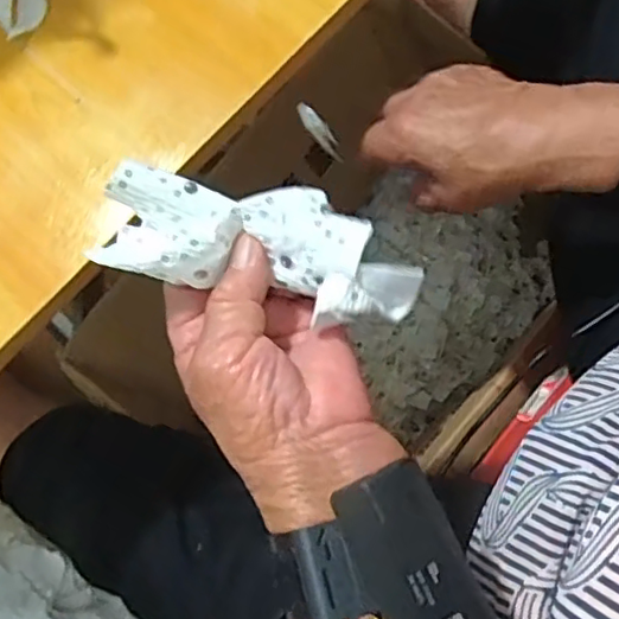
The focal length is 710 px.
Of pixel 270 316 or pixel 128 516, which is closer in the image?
pixel 270 316

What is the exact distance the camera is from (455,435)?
597 millimetres

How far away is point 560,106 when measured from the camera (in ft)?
1.112

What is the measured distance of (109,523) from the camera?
511 mm

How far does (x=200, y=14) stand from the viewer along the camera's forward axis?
13.95 inches

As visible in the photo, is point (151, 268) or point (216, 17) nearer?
point (151, 268)

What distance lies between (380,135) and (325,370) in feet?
0.512

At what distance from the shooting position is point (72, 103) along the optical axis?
35.0 cm

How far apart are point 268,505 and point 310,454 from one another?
0.084 feet

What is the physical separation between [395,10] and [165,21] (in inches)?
13.69

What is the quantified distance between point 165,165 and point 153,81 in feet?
0.146

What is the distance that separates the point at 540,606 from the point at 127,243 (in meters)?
0.228

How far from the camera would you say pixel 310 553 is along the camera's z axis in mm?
261

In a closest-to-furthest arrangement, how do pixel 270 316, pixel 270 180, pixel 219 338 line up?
1. pixel 219 338
2. pixel 270 316
3. pixel 270 180

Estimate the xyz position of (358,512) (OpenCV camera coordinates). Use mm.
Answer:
(16, 67, 231)

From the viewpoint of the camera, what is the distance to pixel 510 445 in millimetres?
527

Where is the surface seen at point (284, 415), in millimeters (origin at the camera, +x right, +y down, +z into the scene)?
(-10, 42, 280)

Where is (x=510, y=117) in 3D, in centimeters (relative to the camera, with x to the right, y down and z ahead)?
(9.8, -9.3, 34.7)

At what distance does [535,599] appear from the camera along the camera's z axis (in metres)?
0.293

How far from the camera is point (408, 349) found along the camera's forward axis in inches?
29.00

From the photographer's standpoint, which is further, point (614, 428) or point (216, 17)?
point (216, 17)

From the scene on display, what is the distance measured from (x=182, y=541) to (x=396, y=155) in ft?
0.895

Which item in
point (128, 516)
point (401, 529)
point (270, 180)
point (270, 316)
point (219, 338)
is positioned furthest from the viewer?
point (270, 180)
